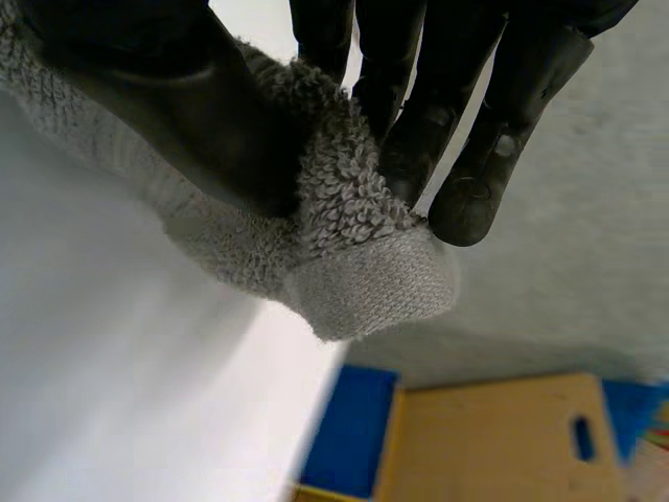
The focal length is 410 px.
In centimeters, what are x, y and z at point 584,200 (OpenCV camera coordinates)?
(39.8, -7.4, 64.0)

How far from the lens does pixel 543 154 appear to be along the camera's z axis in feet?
2.038

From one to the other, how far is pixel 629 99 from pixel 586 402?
1.826 ft

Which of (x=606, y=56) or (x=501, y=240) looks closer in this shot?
(x=606, y=56)

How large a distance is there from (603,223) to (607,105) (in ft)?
0.644

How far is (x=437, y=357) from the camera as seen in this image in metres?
1.008

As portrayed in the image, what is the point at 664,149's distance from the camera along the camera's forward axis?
0.558 meters

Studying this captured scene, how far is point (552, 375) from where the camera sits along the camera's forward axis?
0.861 m

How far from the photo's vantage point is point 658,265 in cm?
66.5

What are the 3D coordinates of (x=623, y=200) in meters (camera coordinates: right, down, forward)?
(0.444, -0.072, 0.619)

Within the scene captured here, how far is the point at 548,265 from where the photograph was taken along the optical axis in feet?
2.423

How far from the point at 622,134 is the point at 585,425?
52.1 cm

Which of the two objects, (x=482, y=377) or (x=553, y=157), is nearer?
(x=553, y=157)

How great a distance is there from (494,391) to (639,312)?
0.320m

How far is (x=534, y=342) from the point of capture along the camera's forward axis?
0.865m

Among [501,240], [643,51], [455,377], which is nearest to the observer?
[643,51]

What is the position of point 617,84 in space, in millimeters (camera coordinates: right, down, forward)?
(371, -212, 528)

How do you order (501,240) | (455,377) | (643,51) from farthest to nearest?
(455,377), (501,240), (643,51)

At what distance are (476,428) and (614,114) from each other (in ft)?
2.058

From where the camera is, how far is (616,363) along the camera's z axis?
825 mm

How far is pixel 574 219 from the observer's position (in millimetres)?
666

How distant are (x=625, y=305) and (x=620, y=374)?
19.8 cm

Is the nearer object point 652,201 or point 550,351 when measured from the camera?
point 652,201
